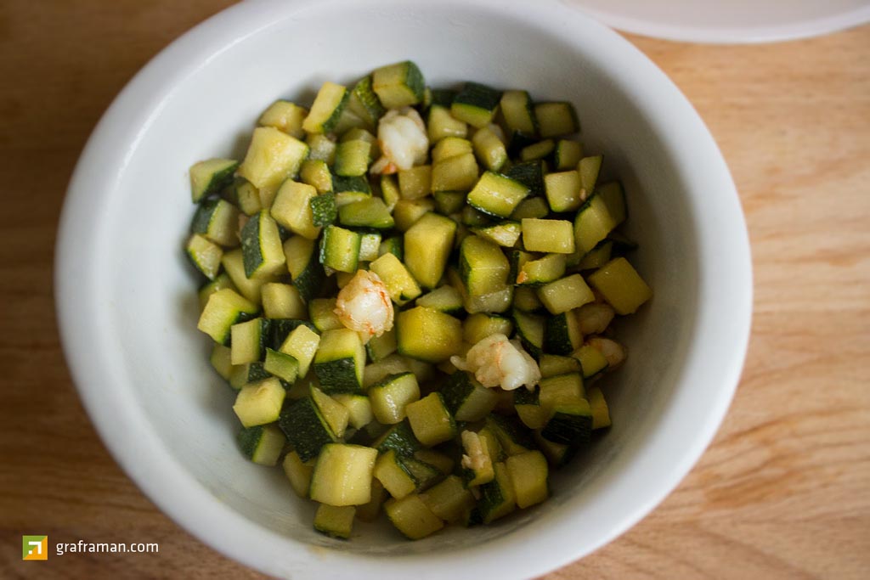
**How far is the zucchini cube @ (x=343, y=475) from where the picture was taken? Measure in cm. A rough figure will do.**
24

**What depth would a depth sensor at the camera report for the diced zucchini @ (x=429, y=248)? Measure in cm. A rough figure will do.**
26

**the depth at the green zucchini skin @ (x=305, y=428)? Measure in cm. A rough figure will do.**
25

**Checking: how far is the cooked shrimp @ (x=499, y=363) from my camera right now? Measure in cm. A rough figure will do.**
24

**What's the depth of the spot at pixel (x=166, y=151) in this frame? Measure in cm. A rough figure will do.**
26

